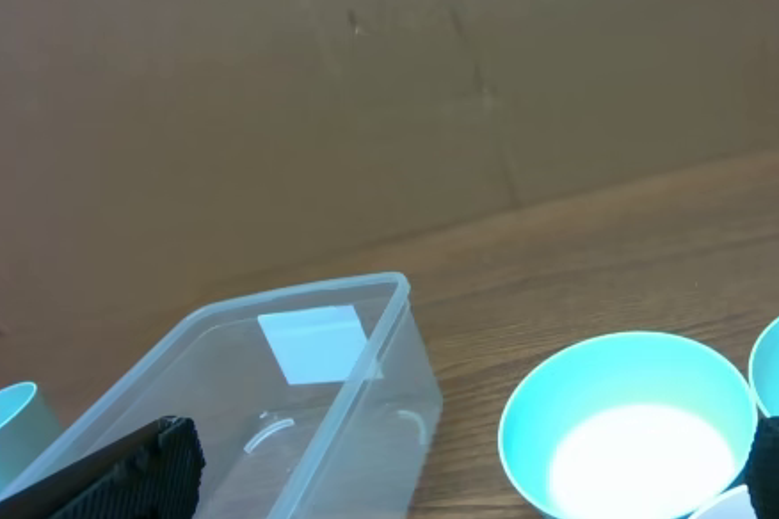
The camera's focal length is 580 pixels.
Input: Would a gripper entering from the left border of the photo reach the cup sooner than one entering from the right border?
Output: no
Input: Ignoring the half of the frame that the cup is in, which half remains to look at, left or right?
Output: left
